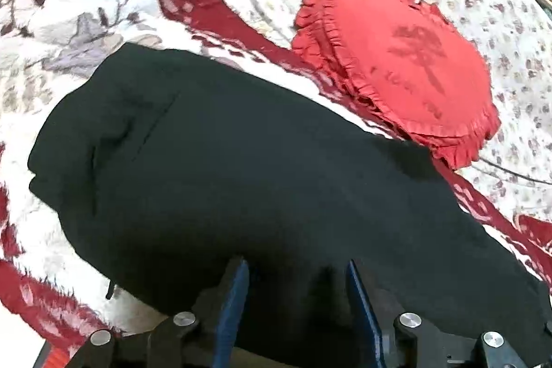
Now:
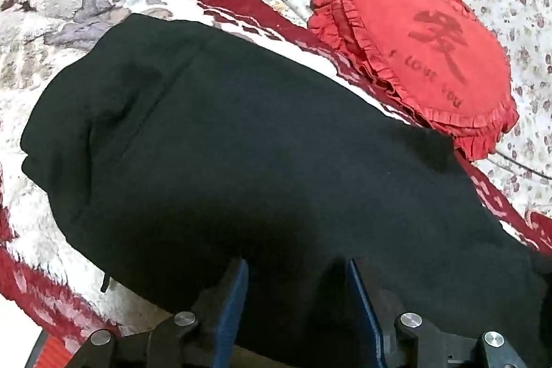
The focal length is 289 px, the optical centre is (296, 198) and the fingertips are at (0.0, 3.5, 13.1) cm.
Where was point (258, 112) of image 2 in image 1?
[249, 132]
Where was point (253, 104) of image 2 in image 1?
[243, 124]
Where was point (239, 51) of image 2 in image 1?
[226, 78]
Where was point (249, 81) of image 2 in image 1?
[234, 105]
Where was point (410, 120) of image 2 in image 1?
[391, 134]
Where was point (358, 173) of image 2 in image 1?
[345, 185]
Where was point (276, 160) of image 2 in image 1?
[268, 173]
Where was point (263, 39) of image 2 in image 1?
[248, 63]
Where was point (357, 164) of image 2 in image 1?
[343, 176]
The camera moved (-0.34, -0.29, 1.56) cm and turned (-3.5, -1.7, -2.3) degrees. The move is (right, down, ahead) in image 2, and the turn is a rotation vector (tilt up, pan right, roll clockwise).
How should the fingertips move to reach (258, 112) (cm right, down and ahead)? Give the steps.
Match in image 1: (249, 132)
Lens distortion: small
With the camera's turn undone = (249, 132) rotated by (3.5, 1.7, 2.3) degrees = (260, 112)
Disparity in x = 260 - 258 = 2 px, too small to triangulate
Depth by eye ≈ 14.5 cm
Right of the camera ≈ -2.0 cm
Down from the camera ≈ -4.5 cm
From the fingertips = (right, down, depth) - fingertips = (-2.0, -4.5, 14.5) - (0.0, 3.5, 13.1) = (-2.0, -8.0, 1.4) cm
Between the fingers? no
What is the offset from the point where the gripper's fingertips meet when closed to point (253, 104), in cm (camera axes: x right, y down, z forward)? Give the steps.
Match in image 1: (243, 124)
Lens distortion: small
With the camera's turn undone = (243, 124) rotated by (3.5, 1.7, 2.3) degrees = (254, 103)
Disparity in x = 254 - 253 = 1 px, too small to triangulate
Depth by eye ≈ 14.6 cm
Right of the camera ≈ -2.3 cm
Down from the camera ≈ -5.0 cm
From the fingertips = (right, down, depth) - fingertips = (-2.3, -5.0, 14.6) - (0.0, 3.5, 13.1) = (-2.3, -8.5, 1.5) cm
Between the fingers? no
